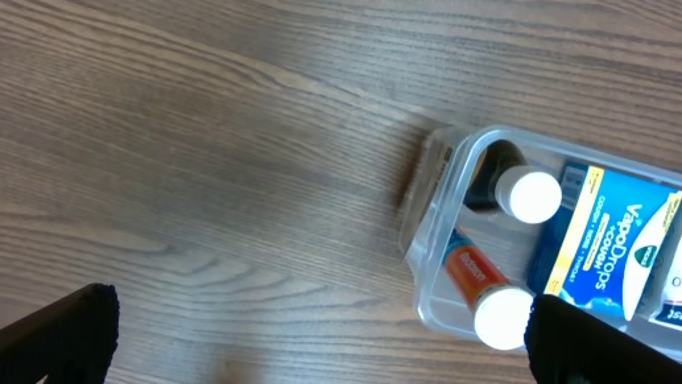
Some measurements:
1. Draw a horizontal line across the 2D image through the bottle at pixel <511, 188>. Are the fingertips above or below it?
below
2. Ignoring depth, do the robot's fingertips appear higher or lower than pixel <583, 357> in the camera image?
higher
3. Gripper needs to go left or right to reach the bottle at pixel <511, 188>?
right
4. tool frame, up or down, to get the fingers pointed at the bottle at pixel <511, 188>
down
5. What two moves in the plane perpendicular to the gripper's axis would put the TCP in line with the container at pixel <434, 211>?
7.2 cm right, 7.6 cm down
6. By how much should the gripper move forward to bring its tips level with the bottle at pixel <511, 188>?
13.5 cm
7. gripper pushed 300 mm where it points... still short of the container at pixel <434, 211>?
nope
